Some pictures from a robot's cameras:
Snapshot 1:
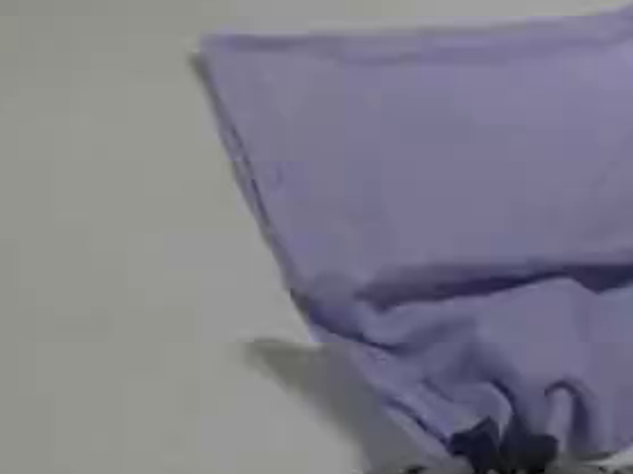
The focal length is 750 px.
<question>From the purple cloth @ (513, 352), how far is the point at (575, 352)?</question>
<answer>0.025 m</answer>
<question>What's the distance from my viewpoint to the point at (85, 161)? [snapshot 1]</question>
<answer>0.375 m</answer>
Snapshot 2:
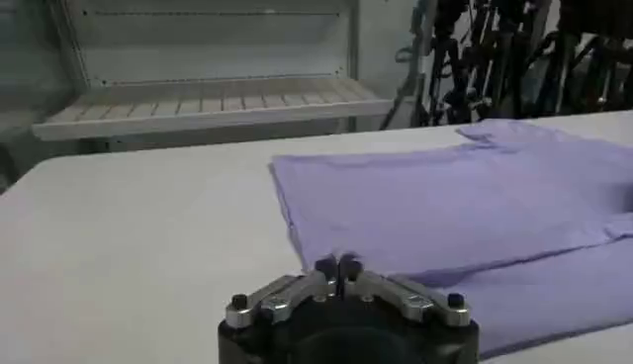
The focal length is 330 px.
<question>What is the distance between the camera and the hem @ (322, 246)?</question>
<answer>0.300 m</answer>
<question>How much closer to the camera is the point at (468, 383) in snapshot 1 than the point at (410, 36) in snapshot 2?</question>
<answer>0.597 m</answer>
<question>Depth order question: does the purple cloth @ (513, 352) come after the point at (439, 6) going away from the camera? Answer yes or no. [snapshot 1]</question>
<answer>No</answer>
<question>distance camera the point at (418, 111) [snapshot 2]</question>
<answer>0.870 m</answer>
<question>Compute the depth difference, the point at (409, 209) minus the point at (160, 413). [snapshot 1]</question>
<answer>0.073 m</answer>
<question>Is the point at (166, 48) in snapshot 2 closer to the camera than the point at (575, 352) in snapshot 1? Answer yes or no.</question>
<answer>No</answer>
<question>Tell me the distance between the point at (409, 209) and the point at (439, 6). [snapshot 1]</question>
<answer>0.228 m</answer>
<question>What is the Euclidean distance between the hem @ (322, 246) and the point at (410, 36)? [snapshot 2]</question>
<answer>0.745 m</answer>
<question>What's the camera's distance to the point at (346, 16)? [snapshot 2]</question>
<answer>1.156 m</answer>
